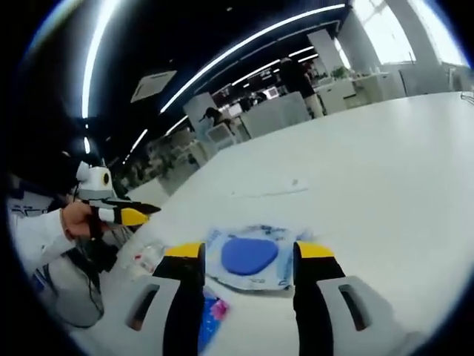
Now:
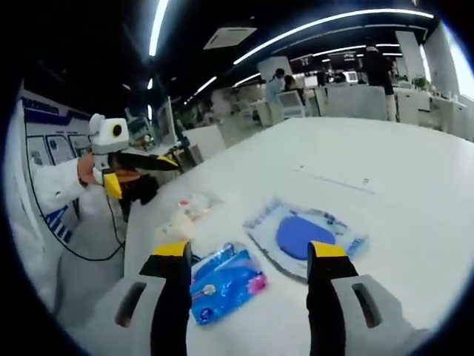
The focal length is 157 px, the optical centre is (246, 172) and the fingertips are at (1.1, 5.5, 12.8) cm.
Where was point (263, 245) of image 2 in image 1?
[212, 274]
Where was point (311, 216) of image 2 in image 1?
[249, 233]
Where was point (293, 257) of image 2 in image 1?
[243, 275]
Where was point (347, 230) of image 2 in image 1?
[286, 232]
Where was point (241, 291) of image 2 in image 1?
[208, 320]
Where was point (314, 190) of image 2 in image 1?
[248, 209]
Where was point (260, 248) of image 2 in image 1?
[210, 276]
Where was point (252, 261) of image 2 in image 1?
[206, 290]
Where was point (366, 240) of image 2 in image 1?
[308, 234]
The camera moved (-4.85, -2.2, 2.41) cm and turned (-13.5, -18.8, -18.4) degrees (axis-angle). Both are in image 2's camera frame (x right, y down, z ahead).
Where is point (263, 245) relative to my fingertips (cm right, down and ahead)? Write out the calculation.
Same point in image 1: (212, 274)
Lens distortion: too large to triangulate
Depth ≈ 24.5 cm
Right of the camera ≈ 2.9 cm
Down from the camera ≈ 12.4 cm
Offset = (right, down, depth) − fingertips = (2.9, 12.4, 24.5) − (1.1, 5.5, 12.8) = (1.8, 6.9, 11.7) cm
Would the fingertips close on that exact spot? no
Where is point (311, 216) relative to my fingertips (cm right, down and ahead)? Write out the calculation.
Same point in image 1: (249, 233)
Lens distortion: too large to triangulate
Depth ≈ 27.1 cm
Right of the camera ≈ 12.4 cm
Down from the camera ≈ 8.2 cm
Offset = (right, down, depth) − fingertips = (12.4, 8.2, 27.1) − (1.1, 5.5, 12.8) = (11.3, 2.7, 14.3) cm
Would the fingertips close on that exact spot? no
